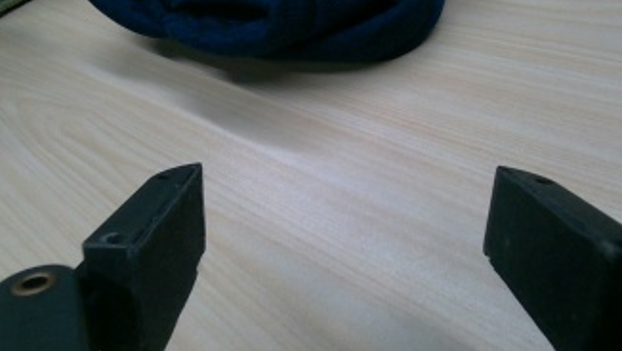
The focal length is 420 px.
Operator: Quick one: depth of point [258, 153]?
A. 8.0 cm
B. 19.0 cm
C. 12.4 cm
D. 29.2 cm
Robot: B
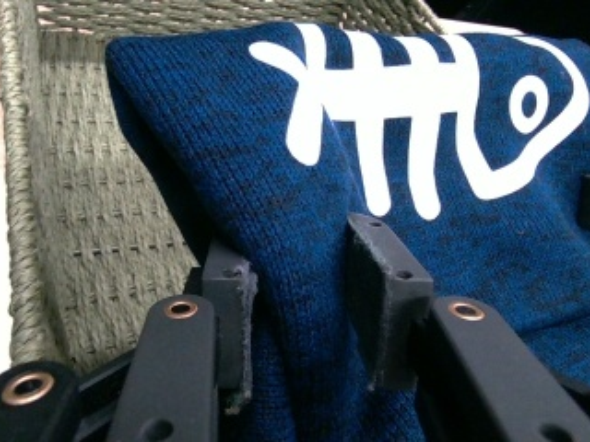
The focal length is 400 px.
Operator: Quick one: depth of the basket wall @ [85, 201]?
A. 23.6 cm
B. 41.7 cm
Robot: A
